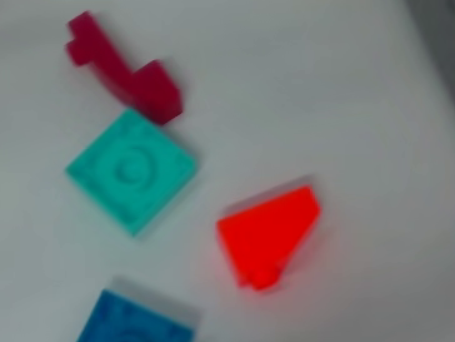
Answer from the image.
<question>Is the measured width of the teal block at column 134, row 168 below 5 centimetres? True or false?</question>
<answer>True.</answer>
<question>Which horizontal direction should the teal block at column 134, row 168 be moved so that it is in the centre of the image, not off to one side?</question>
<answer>Right.</answer>
